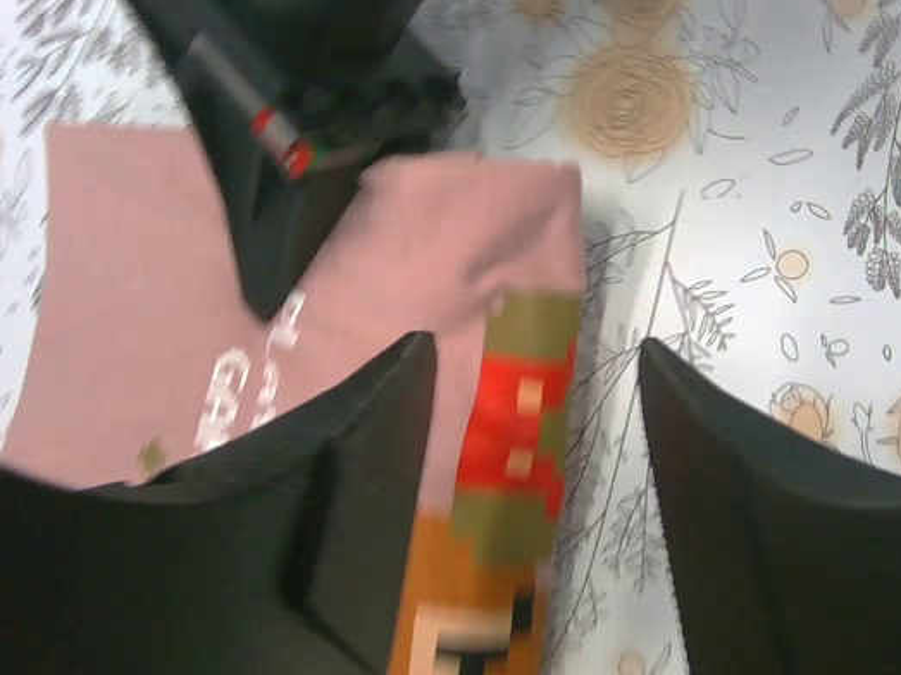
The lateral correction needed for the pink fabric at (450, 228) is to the left.
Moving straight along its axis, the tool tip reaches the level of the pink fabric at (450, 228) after 5 centimetres.
